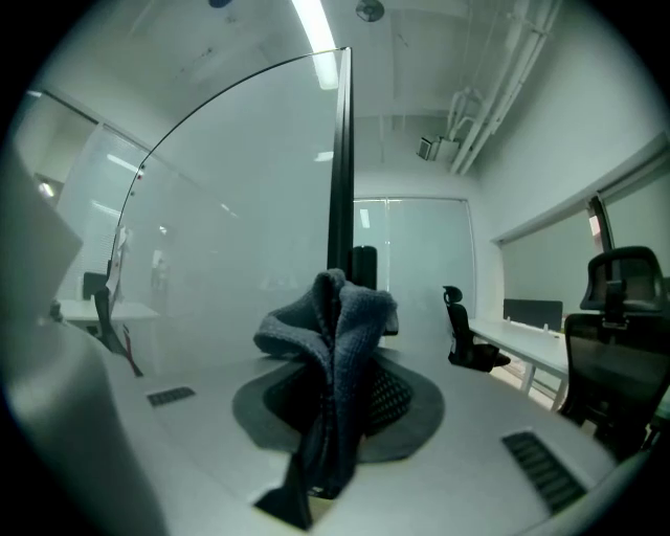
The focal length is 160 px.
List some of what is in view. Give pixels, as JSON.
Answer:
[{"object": "cloth", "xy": [335, 347]}]

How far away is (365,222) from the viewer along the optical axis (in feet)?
6.807

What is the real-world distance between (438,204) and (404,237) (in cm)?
68.1

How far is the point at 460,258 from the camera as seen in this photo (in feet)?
5.759

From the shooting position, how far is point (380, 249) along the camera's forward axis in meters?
2.003

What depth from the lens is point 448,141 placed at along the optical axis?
150.4 centimetres

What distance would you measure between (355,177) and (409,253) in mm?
1342

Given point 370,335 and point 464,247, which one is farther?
point 464,247

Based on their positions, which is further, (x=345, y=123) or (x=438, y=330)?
(x=438, y=330)

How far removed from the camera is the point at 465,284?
1.718m

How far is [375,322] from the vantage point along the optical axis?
0.076 m

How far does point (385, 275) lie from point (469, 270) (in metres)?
1.120

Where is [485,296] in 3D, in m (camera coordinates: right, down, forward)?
(1.887, 0.368, 1.624)

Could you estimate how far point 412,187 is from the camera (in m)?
1.945

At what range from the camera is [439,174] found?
1.865m

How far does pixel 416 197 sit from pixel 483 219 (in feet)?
3.267

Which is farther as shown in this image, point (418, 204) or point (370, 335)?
point (418, 204)

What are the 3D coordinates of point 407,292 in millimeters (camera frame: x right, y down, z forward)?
(841, 301, 1881)
